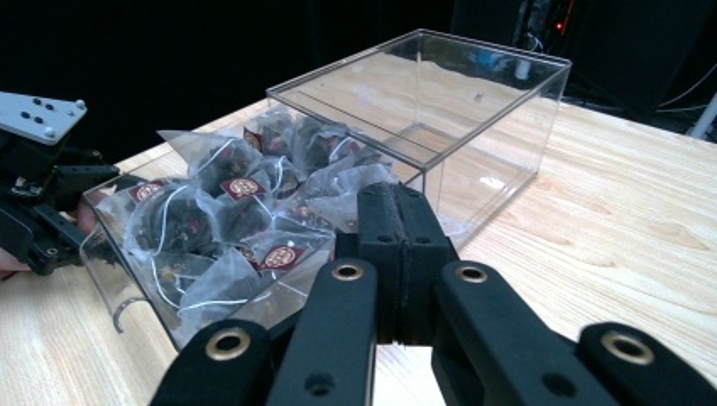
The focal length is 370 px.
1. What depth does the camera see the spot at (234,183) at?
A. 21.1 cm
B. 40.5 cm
A
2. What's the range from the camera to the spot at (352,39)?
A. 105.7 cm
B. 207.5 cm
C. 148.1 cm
C
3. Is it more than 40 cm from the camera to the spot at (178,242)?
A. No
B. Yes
A
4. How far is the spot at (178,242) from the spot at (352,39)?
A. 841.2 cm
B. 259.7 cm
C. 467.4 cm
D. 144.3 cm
D
